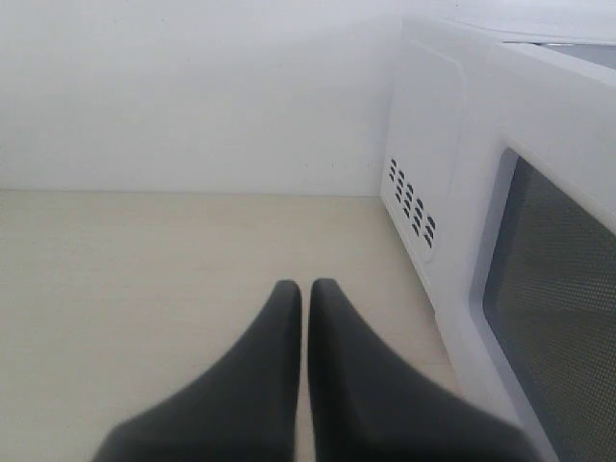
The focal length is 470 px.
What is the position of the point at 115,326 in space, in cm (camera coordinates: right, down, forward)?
(-16.8, 10.3, 42.1)

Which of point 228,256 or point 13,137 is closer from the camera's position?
point 228,256

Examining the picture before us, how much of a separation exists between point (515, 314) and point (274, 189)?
1.388 feet

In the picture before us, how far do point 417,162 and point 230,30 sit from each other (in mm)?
280

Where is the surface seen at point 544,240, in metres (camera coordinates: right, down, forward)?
(0.137, 0.018, 0.276)

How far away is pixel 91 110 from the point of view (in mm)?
620

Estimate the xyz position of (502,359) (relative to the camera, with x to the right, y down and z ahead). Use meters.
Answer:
(0.137, 0.104, 0.332)

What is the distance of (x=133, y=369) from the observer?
0.38m

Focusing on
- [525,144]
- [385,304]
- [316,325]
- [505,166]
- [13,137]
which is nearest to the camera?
[316,325]

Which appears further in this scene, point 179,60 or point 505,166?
point 179,60

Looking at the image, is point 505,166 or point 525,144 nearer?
point 525,144

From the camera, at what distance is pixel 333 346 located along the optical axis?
84 mm

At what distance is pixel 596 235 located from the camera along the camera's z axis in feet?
0.76

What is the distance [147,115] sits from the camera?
62.6 cm

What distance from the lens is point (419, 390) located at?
69 millimetres

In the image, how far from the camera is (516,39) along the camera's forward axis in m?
0.34

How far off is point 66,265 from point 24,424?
0.686 feet

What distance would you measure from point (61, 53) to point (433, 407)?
649 millimetres

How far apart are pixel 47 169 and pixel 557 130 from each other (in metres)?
0.64

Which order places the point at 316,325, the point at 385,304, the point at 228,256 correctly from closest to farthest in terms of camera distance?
the point at 316,325 < the point at 385,304 < the point at 228,256

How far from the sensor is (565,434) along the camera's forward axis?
26.3 cm

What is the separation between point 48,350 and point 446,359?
32.8 cm

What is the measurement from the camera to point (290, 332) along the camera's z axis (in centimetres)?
8.9
